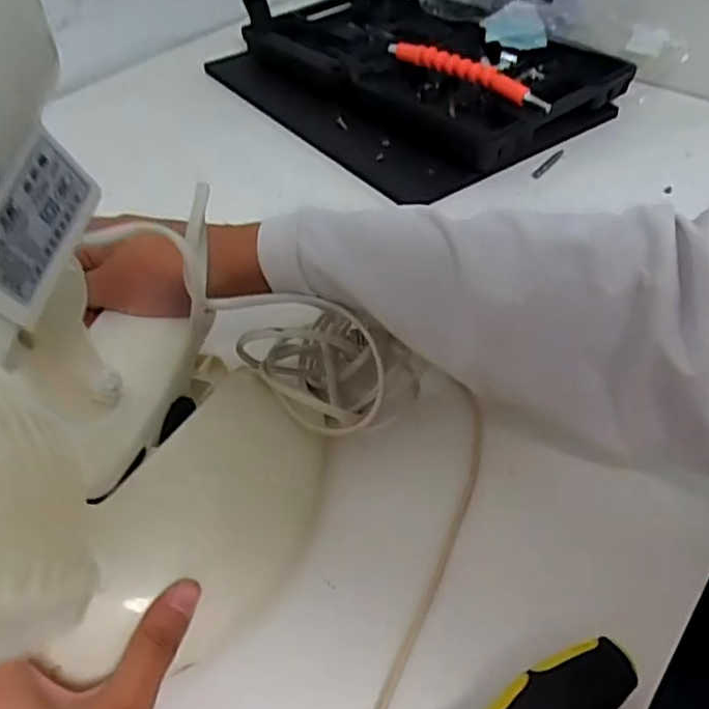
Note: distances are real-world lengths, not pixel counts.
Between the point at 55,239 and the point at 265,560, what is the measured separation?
0.583ft

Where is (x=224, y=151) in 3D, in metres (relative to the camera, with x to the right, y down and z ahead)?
(-0.119, -0.188, 0.648)

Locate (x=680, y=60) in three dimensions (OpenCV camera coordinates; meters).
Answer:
(0.299, -0.267, 0.608)

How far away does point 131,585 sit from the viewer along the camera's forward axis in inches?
10.63

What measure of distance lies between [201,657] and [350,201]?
0.388 metres

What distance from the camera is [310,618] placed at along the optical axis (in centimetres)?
30.6

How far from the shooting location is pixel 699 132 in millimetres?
625

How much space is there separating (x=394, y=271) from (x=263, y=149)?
363mm

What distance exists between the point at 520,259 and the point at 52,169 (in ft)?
0.625

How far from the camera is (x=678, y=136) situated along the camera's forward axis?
624 mm

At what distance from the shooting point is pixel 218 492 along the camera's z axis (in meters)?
0.313

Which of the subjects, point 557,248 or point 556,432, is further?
point 556,432

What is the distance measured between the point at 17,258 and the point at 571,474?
0.898ft

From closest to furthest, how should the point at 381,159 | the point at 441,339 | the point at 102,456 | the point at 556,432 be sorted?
1. the point at 102,456
2. the point at 441,339
3. the point at 556,432
4. the point at 381,159

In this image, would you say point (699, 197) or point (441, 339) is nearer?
point (441, 339)

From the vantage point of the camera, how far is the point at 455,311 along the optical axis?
0.307 m

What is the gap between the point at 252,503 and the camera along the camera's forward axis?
32.0 cm

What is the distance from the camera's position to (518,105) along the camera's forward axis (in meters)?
0.558

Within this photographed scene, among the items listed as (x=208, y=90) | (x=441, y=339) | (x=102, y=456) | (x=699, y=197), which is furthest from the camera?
(x=208, y=90)

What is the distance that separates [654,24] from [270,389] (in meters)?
0.509

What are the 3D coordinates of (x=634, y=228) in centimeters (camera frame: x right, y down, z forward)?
(12.3, -5.5, 28.8)

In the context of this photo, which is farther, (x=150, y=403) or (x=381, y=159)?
(x=381, y=159)

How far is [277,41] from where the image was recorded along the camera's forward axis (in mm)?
684
